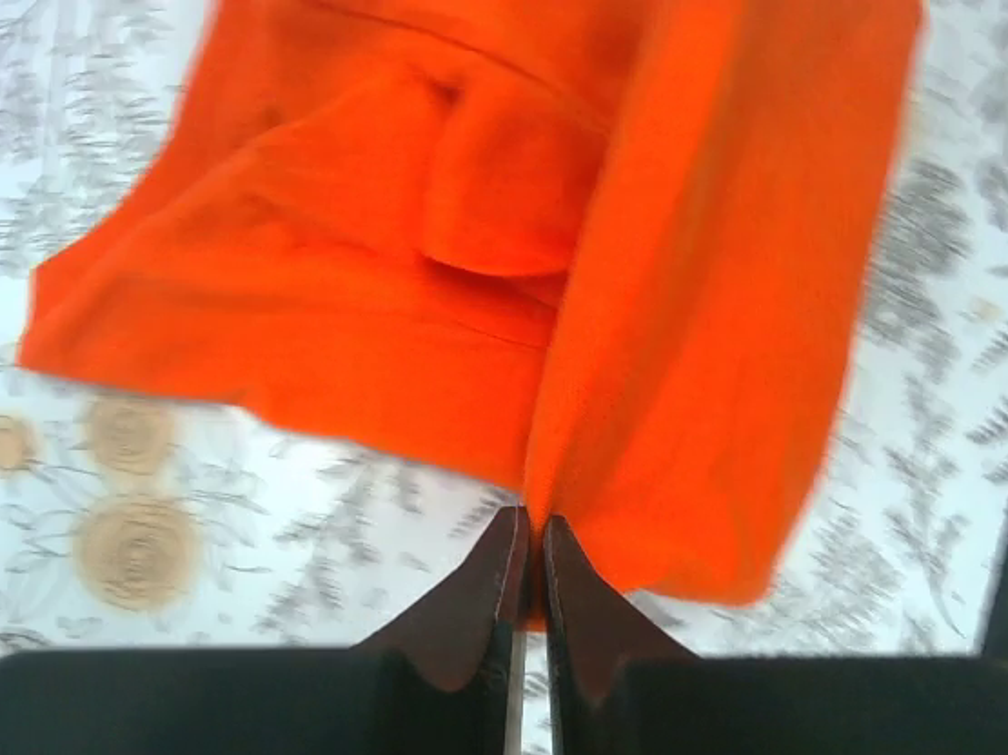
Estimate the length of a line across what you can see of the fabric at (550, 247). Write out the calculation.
Physical span: about 25.4 cm
Endpoints: (157, 163), (857, 314)
Span in pixels = sqrt((857 - 157)^2 + (314 - 163)^2) = 716 px
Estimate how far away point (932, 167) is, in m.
0.30
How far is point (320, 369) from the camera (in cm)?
23.7
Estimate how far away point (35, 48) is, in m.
0.23
